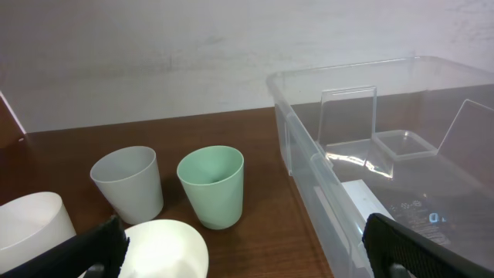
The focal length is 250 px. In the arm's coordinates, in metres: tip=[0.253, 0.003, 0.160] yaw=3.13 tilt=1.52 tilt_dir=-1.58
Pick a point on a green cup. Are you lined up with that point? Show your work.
Green cup: pixel (210, 169)
Spot straight below the gripper: below the picture
Gap right in the picture ≈ -0.060 m
Gap up in the picture ≈ 0.207 m
Picture right, in the arm's axes = (cos(yaw), sin(yaw)) = (cos(3.13), sin(3.13)) = (-1.000, 0.012)
Picture up, in the arm's axes = (-sin(yaw), cos(yaw)) = (-0.012, -1.000)
Move = gap right · picture right + gap up · picture up = -0.060 · (-1.000, 0.012) + 0.207 · (-0.012, -1.000) = (0.058, -0.208) m
New position = tip + move = (0.253, 0.003) + (0.058, -0.208) = (0.311, -0.205) m
Distance to move = √(0.058² + (-0.208)²) = 0.216 m
Lined up (within 0.02 m)? 0.216 ≥ 0.02, so no
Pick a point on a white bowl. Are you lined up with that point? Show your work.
White bowl: pixel (167, 252)
Spot straight below the gripper: below the picture
Gap right in the picture ≈ -0.101 m
Gap up in the picture ≈ 0.110 m
Picture right, in the arm's axes = (cos(yaw), sin(yaw)) = (cos(3.13), sin(3.13)) = (-1.000, 0.012)
Picture up, in the arm's axes = (-sin(yaw), cos(yaw)) = (-0.012, -1.000)
Move = gap right · picture right + gap up · picture up = -0.101 · (-1.000, 0.012) + 0.110 · (-0.012, -1.000) = (0.100, -0.111) m
New position = tip + move = (0.253, 0.003) + (0.100, -0.111) = (0.353, -0.108) m
Distance to move = √(0.100² + (-0.111)²) = 0.149 m
Lined up (within 0.02 m)? 0.149 ≥ 0.02, so no
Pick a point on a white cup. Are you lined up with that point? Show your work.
White cup: pixel (124, 192)
Spot straight below the gripper: below the picture
Gap right in the picture ≈ -0.153 m
Gap up in the picture ≈ 0.156 m
Picture right, in the arm's axes = (cos(yaw), sin(yaw)) = (cos(3.13), sin(3.13)) = (-1.000, 0.012)
Picture up, in the arm's axes = (-sin(yaw), cos(yaw)) = (-0.012, -1.000)
Move = gap right · picture right + gap up · picture up = -0.153 · (-1.000, 0.012) + 0.156 · (-0.012, -1.000) = (0.151, -0.158) m
New position = tip + move = (0.253, 0.003) + (0.151, -0.158) = (0.404, -0.155) m
Distance to move = √(0.151² + (-0.158)²) = 0.219 m
Lined up (within 0.02 m)? 0.219 ≥ 0.02, so no
